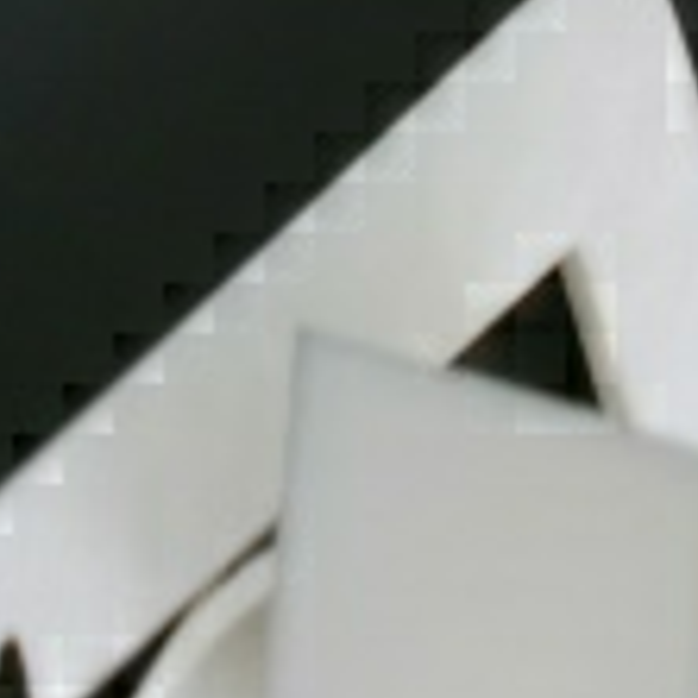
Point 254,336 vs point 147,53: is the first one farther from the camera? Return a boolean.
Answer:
false
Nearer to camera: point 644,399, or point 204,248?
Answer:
point 644,399
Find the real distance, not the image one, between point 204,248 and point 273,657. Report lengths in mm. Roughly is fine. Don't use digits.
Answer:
ninety-five millimetres
